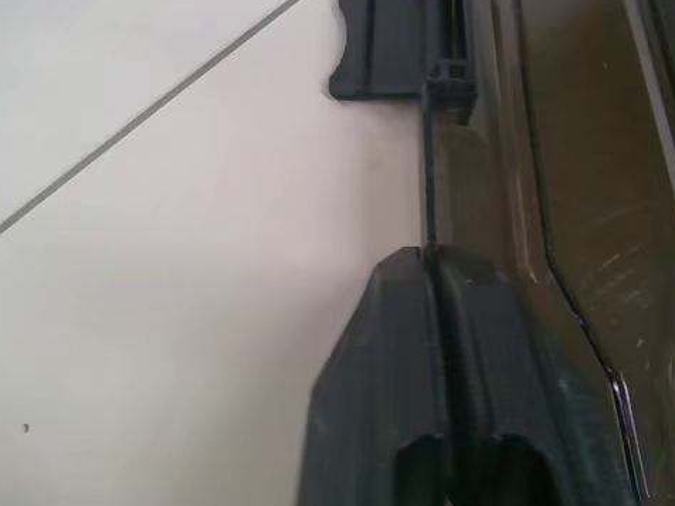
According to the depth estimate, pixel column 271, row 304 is 4.0 inches from the camera.
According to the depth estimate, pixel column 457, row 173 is 4.3 inches from the camera.
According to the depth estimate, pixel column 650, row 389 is 3.4 inches from the camera.
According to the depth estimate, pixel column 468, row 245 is 4.0 inches from the camera.
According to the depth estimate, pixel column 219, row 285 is 4.1 inches from the camera.
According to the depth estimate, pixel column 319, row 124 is 4.6 inches from the camera.
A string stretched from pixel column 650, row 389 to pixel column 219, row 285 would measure 2.9 inches.
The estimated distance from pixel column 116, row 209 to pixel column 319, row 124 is 1.7 inches.
